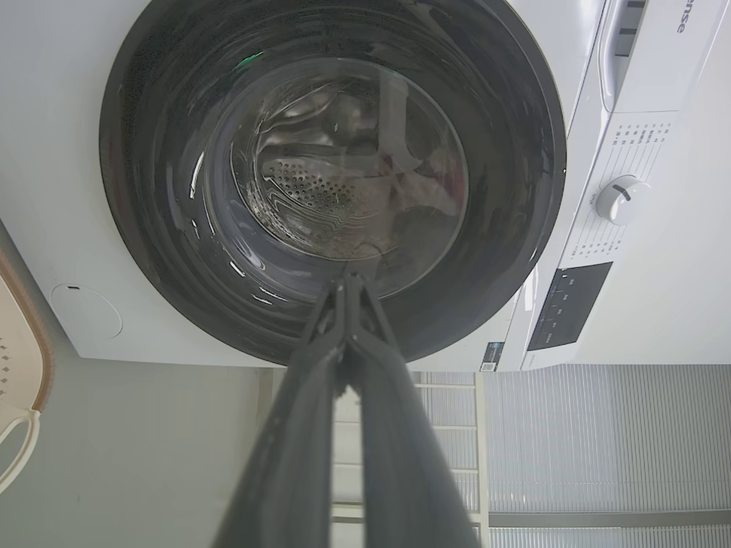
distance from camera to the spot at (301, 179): 19.5 in
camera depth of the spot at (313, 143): 18.3 in
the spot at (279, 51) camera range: 13.6 in
